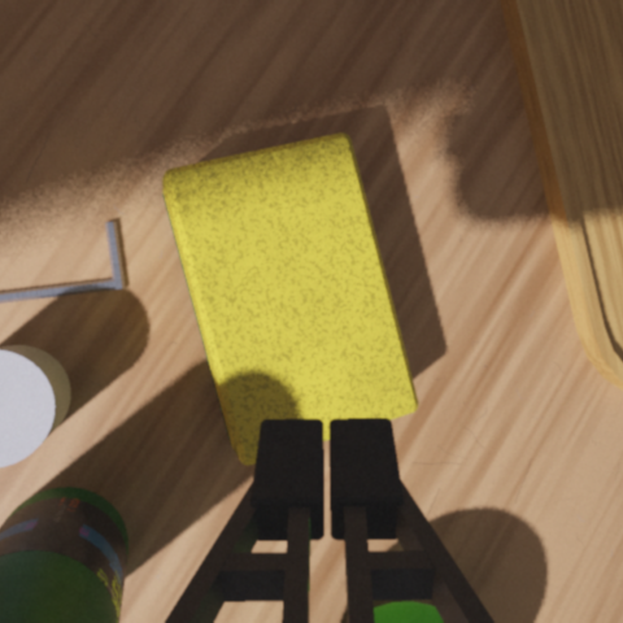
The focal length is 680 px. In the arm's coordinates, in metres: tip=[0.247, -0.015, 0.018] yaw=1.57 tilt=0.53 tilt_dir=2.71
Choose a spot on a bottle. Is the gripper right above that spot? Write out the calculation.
Bottle: pixel (47, 565)
Spot straight below the gripper: (244, 379)
Gap right in the picture: about -0.052 m
Gap up in the picture: about -0.038 m
Picture right, in the arm's axes = (cos(yaw), sin(yaw)) = (cos(1.57), sin(1.57)) = (0.001, 1.000)
Picture up, in the arm's axes = (-sin(yaw), cos(yaw)) = (-1.000, 0.001)
Move = gap right * picture right + gap up * picture up = -0.052 * (0.001, 1.000) + (-0.038) * (-1.000, 0.001) = (0.038, -0.052) m
Target = tip + move = (0.247, -0.015) + (0.038, -0.052) = (0.285, -0.067) m
Length of the move = sqrt(0.038^2 + (-0.052)^2) = 0.064 m
Lined up (within 0.02 m)? 0.064 >= 0.02, so no
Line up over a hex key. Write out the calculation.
Hex key: pixel (43, 291)
Spot straight below the gripper: (244, 379)
Gap right in the picture: about -0.063 m
Gap up in the picture: about 0.029 m
Picture right, in the arm's axes = (cos(yaw), sin(yaw)) = (cos(1.57), sin(1.57)) = (0.001, 1.000)
Picture up, in the arm's axes = (-sin(yaw), cos(yaw)) = (-1.000, 0.001)
Move = gap right * picture right + gap up * picture up = -0.063 * (0.001, 1.000) + 0.029 * (-1.000, 0.001) = (-0.029, -0.063) m
Target = tip + move = (0.247, -0.015) + (-0.029, -0.063) = (0.218, -0.078) m
Length of the move = sqrt((-0.029)^2 + (-0.063)^2) = 0.069 m
Lined up already (within 0.02 m)? 0.069 >= 0.02, so no
